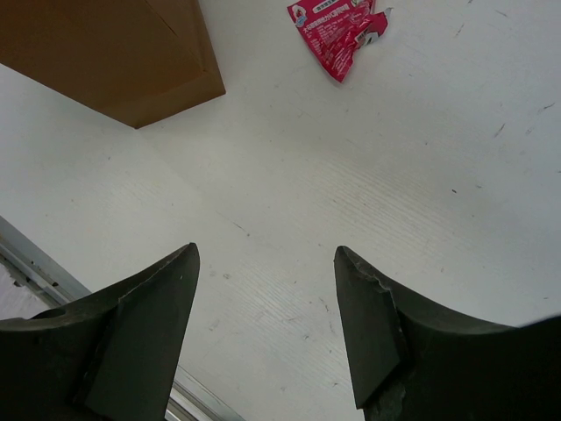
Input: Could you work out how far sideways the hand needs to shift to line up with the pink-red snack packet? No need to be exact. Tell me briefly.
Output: 58 mm to the right, more or less.
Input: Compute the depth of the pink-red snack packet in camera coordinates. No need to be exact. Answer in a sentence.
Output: I'd say 342 mm.
